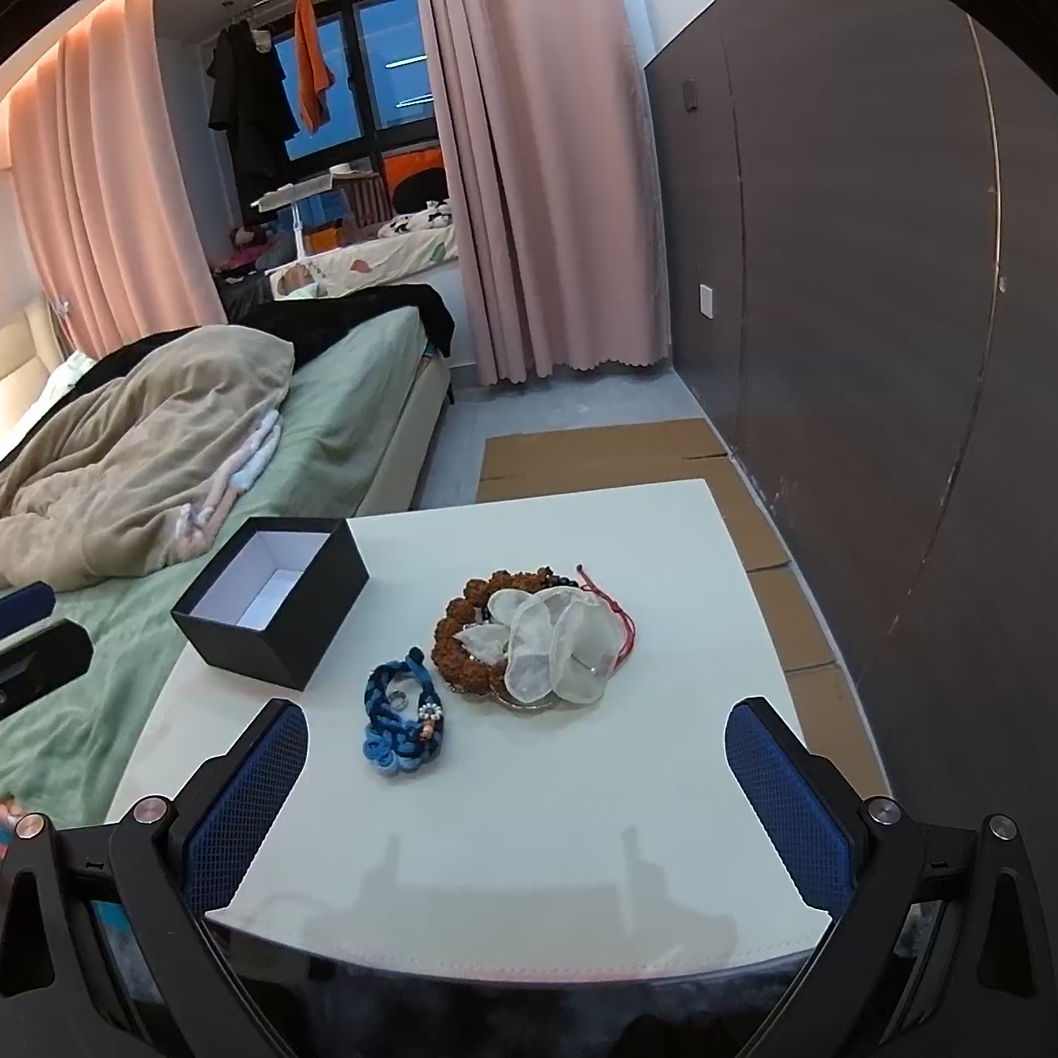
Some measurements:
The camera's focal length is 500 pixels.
### Starting from the centre of the picture, which direction leads toward the black box at column 268, row 574, left or right?
left

### In a 1x2 grid whose cells are indexed by decreasing x, which cell contains the black box at column 268, row 574, column 0 or column 1?
column 1

### Suppose a gap were cut just big enough for the black box at column 268, row 574 to drop through. Could the jewelry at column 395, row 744 be dropped through it?
yes

